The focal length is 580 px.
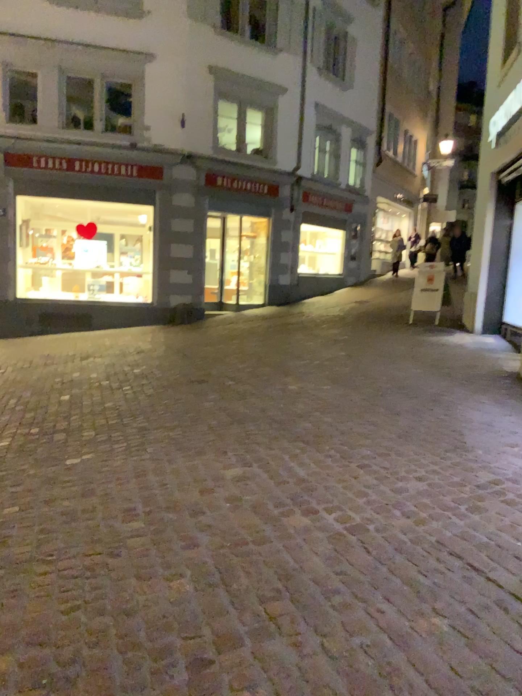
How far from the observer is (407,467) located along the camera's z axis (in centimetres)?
341

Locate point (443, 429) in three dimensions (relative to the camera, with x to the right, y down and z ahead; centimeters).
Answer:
(131, 64, 413)

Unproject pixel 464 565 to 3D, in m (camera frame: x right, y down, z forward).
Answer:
(0.82, 0.90, 2.31)

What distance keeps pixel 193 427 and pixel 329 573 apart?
2344mm

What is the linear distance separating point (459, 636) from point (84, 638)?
128 cm

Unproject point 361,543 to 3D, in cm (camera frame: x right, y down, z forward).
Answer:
(45, 89, 253)

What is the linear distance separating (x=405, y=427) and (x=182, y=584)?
2.39 m

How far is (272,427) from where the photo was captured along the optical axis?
4.39 m

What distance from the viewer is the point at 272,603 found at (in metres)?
2.13

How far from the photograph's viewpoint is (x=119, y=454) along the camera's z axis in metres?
3.99

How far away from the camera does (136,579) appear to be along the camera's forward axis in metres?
2.39

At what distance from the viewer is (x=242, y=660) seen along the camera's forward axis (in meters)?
1.85

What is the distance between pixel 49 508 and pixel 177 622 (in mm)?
1412

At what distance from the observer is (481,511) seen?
2.79 meters

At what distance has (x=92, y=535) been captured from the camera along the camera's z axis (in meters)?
2.82

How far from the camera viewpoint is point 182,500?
10.3 feet

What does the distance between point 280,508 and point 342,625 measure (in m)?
1.00
